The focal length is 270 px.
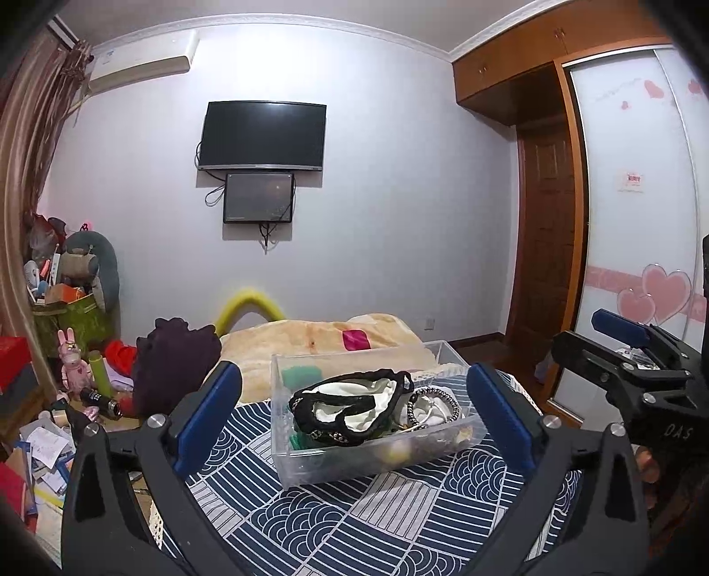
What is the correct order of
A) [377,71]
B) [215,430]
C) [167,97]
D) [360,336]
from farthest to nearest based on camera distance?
[377,71]
[167,97]
[360,336]
[215,430]

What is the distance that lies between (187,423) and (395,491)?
0.830 feet

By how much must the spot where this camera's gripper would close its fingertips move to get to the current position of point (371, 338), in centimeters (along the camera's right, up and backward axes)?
(5.3, -13.8, -77.0)

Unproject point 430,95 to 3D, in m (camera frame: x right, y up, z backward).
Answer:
(0.570, 1.449, -1.643)

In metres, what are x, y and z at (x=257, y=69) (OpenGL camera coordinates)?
(-0.620, 1.370, -1.235)

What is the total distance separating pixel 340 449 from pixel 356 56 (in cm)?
212.2

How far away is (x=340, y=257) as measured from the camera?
5.526 ft

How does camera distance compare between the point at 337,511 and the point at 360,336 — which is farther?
the point at 360,336

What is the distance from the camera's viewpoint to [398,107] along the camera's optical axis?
1.590 metres

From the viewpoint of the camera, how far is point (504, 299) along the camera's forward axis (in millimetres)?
2249

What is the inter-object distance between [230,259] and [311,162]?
728mm

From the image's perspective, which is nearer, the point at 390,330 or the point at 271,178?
the point at 390,330

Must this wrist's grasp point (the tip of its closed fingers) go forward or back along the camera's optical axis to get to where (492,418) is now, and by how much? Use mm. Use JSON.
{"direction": "back", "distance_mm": 43}

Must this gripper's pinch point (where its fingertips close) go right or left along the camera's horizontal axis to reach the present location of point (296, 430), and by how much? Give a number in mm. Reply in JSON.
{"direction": "left", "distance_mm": 58}

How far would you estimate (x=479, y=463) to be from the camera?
0.836 feet

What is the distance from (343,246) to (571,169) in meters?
1.845

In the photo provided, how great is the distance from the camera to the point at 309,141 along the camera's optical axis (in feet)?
4.610

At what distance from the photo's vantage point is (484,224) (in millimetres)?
2012

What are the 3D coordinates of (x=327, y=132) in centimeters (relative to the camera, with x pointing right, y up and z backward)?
(-17.3, 94.7, -148.7)

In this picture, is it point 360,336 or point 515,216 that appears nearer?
point 360,336

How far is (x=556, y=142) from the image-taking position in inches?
59.45

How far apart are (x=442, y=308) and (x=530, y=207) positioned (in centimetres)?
118.5

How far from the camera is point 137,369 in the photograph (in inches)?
24.62

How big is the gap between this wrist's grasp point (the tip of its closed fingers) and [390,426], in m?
0.163

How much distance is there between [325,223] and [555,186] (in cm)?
181.1

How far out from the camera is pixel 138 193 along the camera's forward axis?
1.172m

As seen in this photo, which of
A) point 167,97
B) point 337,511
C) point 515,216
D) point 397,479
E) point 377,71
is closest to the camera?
point 337,511
